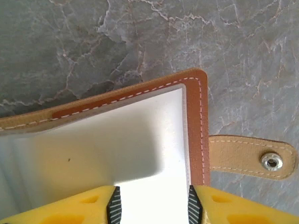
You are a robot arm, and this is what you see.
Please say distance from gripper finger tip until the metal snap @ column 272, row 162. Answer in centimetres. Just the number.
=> 8
